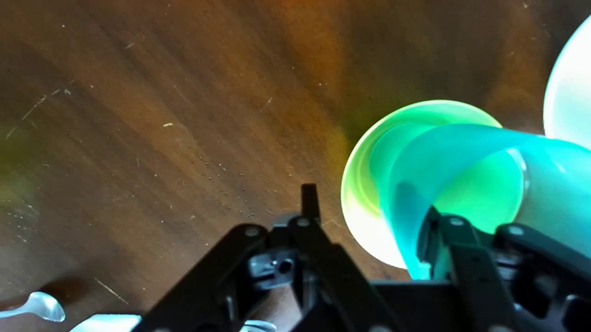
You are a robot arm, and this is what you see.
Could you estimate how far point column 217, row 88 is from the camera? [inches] ~9.9 in
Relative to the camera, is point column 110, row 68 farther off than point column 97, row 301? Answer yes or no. no
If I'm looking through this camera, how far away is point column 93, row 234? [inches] ~11.1 in
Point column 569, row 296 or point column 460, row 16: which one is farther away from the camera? point column 460, row 16
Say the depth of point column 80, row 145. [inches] ~10.3 in
